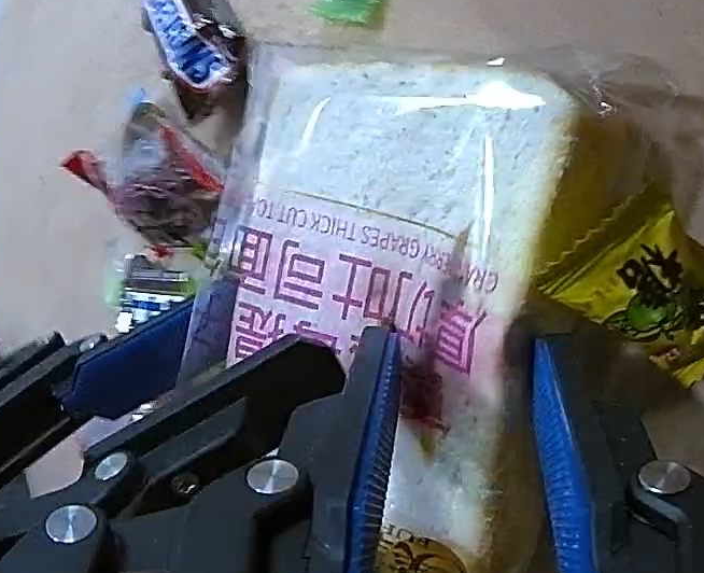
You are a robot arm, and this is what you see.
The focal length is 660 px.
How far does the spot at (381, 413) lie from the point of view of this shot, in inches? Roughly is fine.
4 in, roughly.
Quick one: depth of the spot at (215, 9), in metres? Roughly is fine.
Close to 0.22 m.
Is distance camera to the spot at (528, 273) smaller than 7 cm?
No.
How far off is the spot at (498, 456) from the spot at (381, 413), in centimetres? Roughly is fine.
roughly 3 cm
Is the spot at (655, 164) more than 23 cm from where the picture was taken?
No.
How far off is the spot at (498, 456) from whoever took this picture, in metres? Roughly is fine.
Somewhere near 0.12 m.
